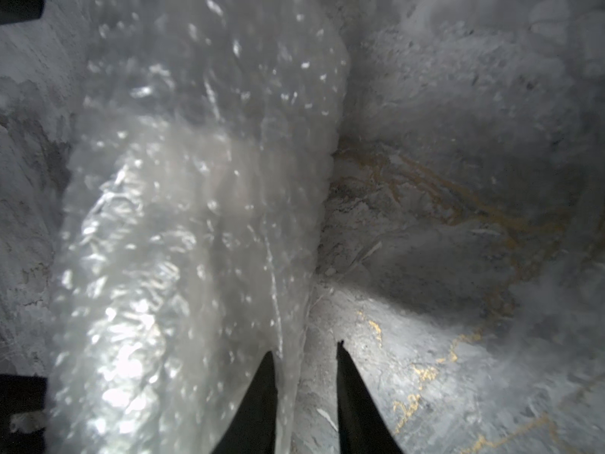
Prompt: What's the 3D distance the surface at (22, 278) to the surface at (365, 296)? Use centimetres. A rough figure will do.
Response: 38 centimetres

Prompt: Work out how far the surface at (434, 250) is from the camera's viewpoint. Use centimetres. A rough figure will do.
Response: 11 centimetres

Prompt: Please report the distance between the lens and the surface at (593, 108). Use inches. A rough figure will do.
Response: 3 inches

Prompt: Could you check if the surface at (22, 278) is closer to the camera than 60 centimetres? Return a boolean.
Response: true

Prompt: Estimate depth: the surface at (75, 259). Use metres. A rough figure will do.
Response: 0.08 metres

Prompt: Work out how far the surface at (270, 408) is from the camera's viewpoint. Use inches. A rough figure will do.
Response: 3 inches

